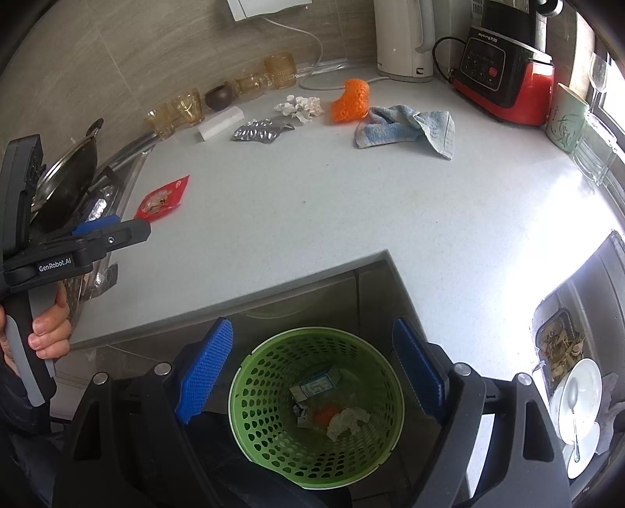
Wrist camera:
Please report the distance between the lens and the small printed carton near [316, 385]. [metres] Answer: 0.481 metres
Is it more than 0.1 metres from the camera to the green basket near [269, 440]? Answer: Yes
camera to the spot at pixel [472, 147] distance pls
[metres] Answer: 0.281 metres
Which one is less deep in the scene, the orange scrap near [326, 415] or the spot at pixel [294, 255]? Answer: The spot at pixel [294, 255]
depth from camera for the spot at pixel [303, 313]
[metres] Answer: 0.340 metres
